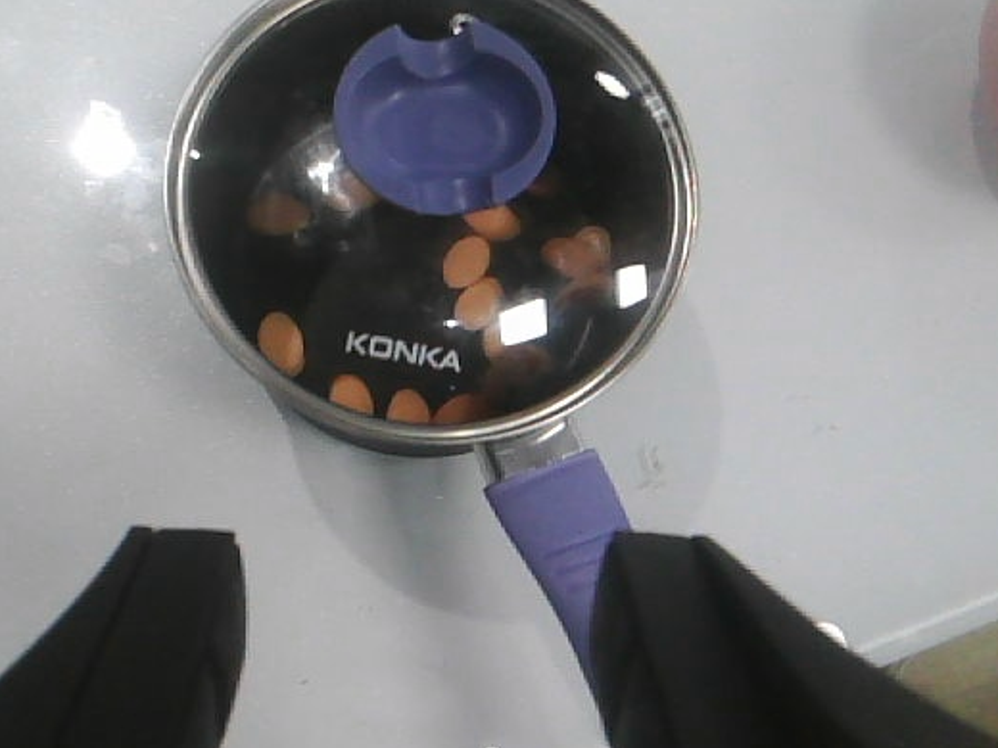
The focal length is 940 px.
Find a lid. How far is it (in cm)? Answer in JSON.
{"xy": [415, 330], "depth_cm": 37.8}
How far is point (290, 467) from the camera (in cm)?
37.6
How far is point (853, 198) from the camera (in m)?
0.41
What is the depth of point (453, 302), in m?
0.38
